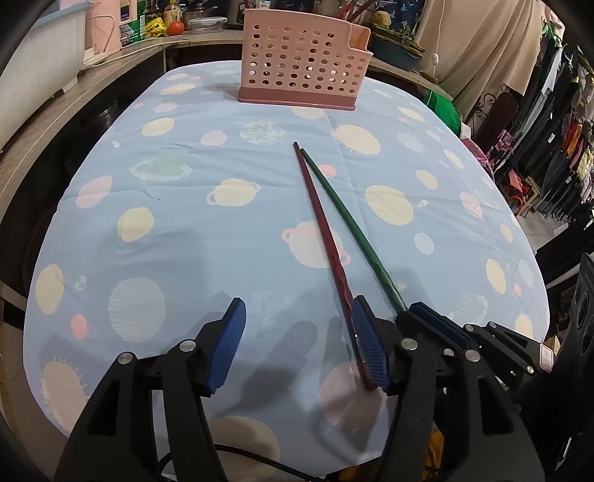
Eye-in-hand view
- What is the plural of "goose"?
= The plural of "goose" is "geese".
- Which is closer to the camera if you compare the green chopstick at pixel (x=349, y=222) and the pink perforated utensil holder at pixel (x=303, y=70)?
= green chopstick
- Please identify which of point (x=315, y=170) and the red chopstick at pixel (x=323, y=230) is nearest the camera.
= red chopstick at pixel (x=323, y=230)
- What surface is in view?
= It is a table covered with a light blue planet-print cloth.
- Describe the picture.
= A black gripper with blue pads is over a table where a dark red stick and a green stick lie in front of a pink perforated basket, with a cluttered counter and hanging clothes behind.
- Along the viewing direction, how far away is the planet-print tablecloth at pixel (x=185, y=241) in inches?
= 6.0
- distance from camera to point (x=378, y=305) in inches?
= 6.0
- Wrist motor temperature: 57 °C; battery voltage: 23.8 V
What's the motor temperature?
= The wrist motor temperature is 57 °C.
